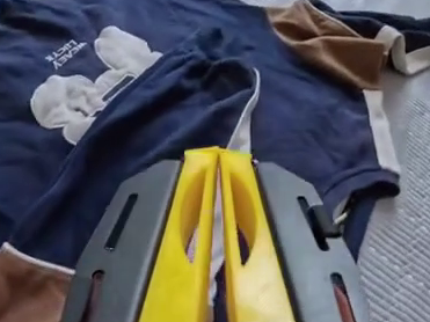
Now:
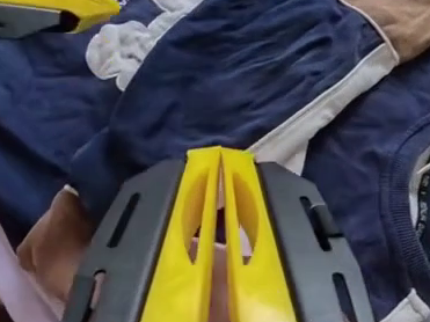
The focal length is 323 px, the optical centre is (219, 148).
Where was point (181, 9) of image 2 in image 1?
[125, 68]
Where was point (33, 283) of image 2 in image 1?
out of view
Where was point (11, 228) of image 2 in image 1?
out of view
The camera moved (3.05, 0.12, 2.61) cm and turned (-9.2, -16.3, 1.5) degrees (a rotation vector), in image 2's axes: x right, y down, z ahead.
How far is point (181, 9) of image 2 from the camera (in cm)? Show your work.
In image 1: (125, 68)
Lens distortion: too large to triangulate
Estimated depth ≈ 31.3 cm
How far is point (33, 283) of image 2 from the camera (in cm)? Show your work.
In image 1: out of view, so can't triangulate
Estimated depth ≈ 23.8 cm
